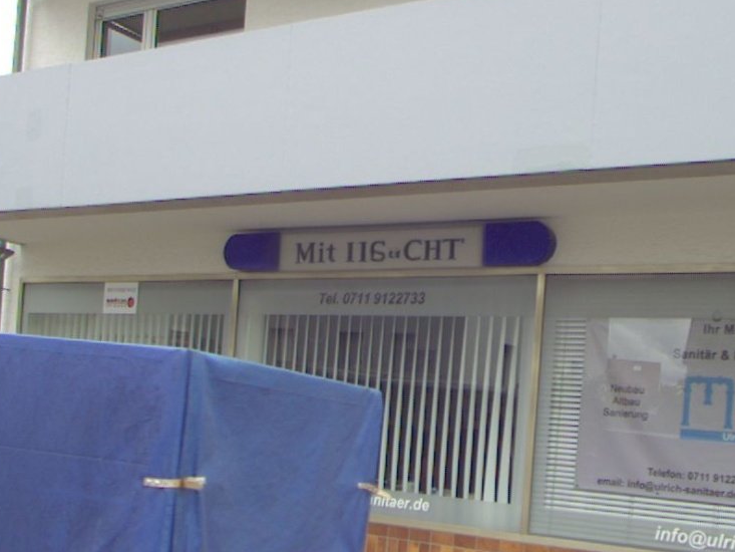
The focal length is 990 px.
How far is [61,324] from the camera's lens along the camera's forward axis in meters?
10.7

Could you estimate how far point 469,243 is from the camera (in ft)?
25.2

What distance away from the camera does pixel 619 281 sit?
281 inches

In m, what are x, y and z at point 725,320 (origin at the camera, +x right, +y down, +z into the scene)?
(2.45, 0.29, 6.71)

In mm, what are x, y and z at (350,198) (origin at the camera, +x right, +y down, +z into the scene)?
(-113, -504, 6983)

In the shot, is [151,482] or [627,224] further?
[627,224]

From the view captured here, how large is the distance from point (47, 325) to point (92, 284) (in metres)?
0.98

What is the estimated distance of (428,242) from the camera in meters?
7.93

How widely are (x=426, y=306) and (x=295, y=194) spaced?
150 cm

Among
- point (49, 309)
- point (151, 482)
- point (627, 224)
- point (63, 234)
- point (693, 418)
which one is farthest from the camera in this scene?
point (49, 309)

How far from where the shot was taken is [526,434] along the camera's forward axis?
7349mm

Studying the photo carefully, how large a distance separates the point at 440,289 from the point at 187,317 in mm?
2927

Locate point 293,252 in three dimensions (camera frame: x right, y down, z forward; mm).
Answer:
(-629, -186, 8633)

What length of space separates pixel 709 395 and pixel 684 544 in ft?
3.28

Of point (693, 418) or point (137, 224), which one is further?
point (137, 224)

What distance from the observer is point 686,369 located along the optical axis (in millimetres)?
6804

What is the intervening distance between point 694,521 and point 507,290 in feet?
7.14

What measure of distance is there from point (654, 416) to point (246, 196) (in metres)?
3.29

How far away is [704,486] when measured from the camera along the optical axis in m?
6.60

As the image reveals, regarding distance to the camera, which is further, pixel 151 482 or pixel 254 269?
pixel 254 269

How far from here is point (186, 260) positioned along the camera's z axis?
951cm

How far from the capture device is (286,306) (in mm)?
8869

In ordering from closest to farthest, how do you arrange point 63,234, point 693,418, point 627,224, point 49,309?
point 693,418 → point 627,224 → point 63,234 → point 49,309
